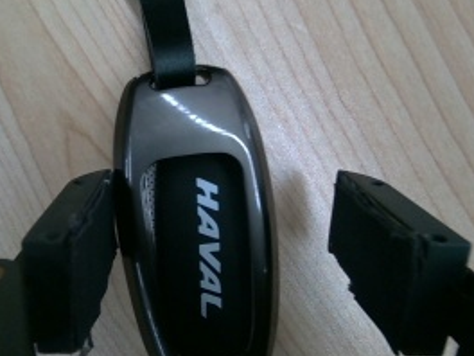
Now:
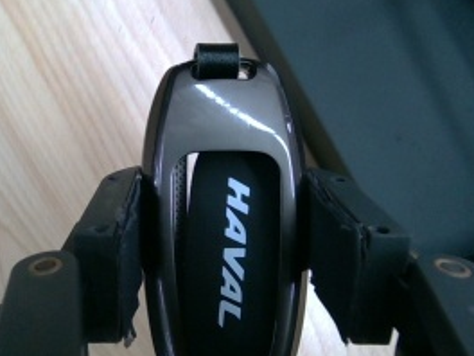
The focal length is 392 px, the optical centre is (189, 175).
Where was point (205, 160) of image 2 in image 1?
moved
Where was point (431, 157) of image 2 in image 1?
out of view
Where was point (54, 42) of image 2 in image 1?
out of view
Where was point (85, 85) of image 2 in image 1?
out of view
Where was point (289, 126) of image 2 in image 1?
on the gripper
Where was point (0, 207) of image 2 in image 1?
[75, 97]
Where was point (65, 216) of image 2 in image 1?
hidden
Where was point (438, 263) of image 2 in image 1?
on the gripper
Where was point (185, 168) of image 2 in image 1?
moved
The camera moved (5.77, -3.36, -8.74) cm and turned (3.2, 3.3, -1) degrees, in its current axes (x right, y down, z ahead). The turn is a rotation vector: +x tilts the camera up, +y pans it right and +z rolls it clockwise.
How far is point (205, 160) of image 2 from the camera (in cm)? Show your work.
In image 1: it moved, so can't triangulate
Depth by eye ≈ 8.5 cm
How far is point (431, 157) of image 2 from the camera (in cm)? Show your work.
In image 1: out of view, so can't triangulate
Depth by eye ≈ 22.8 cm
